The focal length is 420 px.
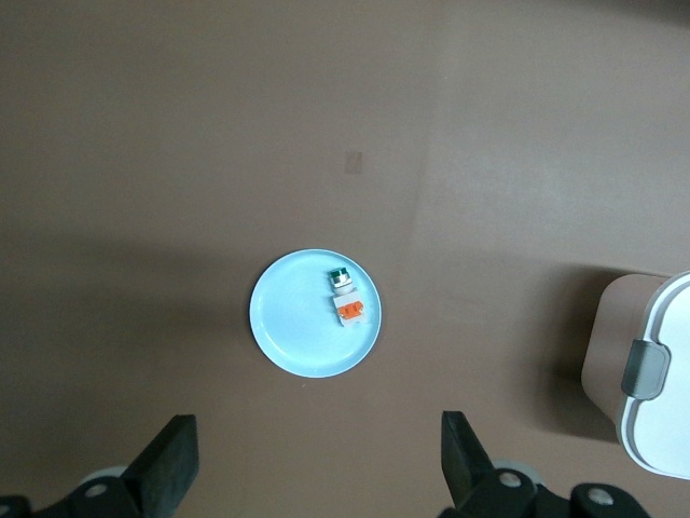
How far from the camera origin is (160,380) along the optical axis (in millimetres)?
611

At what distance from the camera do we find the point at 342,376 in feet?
2.002

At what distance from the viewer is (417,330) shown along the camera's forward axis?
0.602 metres

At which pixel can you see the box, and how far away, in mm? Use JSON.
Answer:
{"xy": [658, 377], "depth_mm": 452}

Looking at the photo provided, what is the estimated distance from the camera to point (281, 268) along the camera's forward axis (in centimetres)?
58.6

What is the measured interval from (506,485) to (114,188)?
619 mm

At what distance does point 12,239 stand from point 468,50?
2.242 ft

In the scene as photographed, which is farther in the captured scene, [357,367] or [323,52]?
[357,367]

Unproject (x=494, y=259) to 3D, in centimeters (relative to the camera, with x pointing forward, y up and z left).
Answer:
(59.0, 0.5, -20.5)

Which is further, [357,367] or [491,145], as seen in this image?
[357,367]

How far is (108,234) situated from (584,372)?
27.67 inches

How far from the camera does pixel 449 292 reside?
1.954ft

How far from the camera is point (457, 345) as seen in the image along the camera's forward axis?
0.605m

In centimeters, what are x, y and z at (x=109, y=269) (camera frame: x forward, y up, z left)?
(59.0, -0.8, 34.1)

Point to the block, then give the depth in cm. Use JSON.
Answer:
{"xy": [347, 301], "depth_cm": 56.9}

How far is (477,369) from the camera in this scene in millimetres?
609

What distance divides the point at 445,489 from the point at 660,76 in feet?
2.165

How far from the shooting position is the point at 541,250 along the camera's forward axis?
588 millimetres
